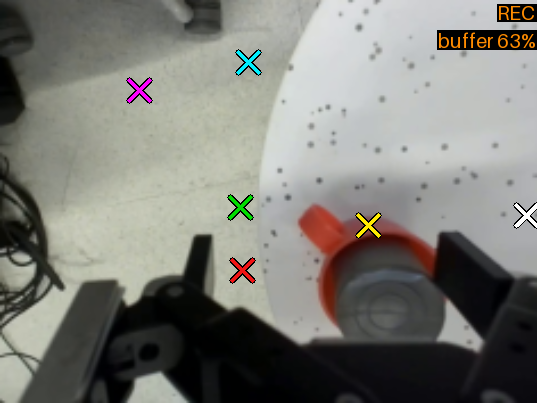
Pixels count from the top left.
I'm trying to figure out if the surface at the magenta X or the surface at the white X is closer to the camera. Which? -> the surface at the white X
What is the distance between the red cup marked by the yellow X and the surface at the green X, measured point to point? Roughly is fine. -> ~62 centimetres
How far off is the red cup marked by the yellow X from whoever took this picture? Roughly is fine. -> ~20 centimetres
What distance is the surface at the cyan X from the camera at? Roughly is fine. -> ~73 centimetres
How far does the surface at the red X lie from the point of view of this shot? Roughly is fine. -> ~84 centimetres
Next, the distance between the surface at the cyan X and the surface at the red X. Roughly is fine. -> ~40 centimetres
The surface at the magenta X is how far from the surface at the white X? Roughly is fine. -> ~70 centimetres
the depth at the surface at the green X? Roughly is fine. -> ~80 centimetres
